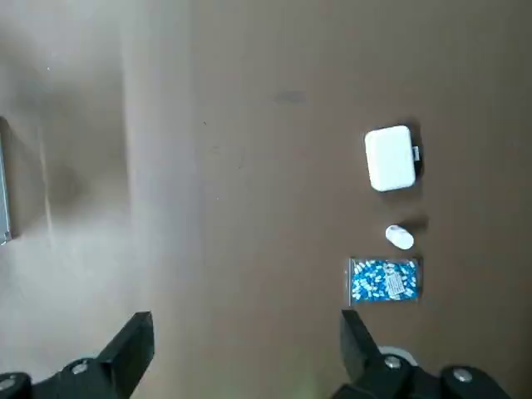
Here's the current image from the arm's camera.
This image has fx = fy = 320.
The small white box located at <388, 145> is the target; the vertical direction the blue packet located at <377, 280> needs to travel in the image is up.
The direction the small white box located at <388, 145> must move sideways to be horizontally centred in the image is left.
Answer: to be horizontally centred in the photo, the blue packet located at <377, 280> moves left.
